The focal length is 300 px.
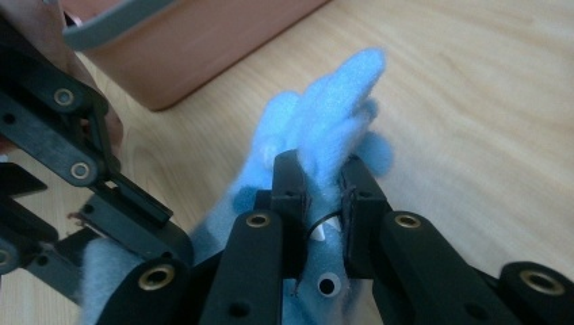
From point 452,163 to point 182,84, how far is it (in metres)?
0.21

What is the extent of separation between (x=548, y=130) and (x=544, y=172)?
0.090 ft

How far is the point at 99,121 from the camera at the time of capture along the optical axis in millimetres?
92

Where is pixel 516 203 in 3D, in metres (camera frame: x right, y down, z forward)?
(0.113, 0.021, 0.144)

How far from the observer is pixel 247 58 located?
0.27 meters

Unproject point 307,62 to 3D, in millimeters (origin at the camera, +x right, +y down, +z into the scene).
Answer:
(18, -82, 243)

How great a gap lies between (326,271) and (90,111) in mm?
84

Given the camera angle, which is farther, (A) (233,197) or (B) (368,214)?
(A) (233,197)

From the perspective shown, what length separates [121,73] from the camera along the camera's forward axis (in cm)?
22.1

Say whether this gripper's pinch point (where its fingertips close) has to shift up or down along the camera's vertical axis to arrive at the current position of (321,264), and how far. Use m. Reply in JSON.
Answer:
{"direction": "down", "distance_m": 0.021}

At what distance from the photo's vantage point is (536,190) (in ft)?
0.47

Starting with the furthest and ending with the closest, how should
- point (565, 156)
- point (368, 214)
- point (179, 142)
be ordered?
point (179, 142) > point (565, 156) > point (368, 214)

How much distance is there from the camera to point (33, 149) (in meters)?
0.09

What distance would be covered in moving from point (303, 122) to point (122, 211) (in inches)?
2.59

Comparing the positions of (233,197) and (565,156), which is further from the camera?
(565,156)

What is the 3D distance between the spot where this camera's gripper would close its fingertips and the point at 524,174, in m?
0.12

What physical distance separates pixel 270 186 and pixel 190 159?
14.4 centimetres

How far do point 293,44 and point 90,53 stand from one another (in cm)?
15.7

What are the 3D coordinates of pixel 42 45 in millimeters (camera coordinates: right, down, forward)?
(-73, -35, 87)

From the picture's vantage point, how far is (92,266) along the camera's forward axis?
0.07 m

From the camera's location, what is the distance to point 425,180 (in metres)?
0.16

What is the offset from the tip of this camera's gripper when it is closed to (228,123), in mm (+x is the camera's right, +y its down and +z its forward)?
(-55, -37, 119)

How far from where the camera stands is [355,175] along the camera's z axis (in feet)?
0.28

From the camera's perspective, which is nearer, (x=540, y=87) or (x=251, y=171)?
(x=251, y=171)

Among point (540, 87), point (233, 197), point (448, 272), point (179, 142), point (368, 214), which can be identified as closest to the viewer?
point (448, 272)

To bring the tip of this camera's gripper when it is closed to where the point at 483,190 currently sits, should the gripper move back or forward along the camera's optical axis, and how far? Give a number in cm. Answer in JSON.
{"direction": "forward", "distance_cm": 3.9}

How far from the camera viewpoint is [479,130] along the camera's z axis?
0.556 ft
